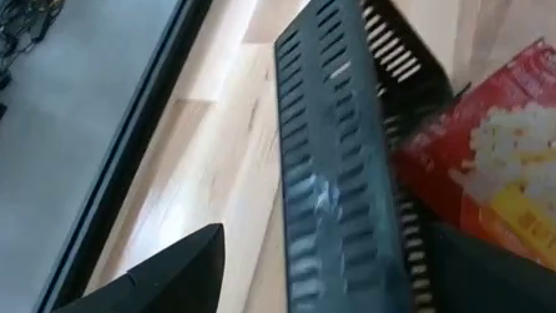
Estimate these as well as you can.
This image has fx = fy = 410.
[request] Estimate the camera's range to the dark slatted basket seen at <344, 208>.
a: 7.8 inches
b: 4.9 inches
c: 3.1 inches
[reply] b
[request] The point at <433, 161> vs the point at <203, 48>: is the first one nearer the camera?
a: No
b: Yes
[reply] b
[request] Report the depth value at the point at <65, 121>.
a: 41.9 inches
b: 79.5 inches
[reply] b
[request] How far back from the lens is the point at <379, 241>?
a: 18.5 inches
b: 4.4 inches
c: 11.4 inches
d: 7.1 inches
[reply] b
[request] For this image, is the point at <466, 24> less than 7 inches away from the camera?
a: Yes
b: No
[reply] b
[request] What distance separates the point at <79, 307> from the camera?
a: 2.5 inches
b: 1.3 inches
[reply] a
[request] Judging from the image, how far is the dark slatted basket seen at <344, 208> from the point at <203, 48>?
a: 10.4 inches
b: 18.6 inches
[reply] a
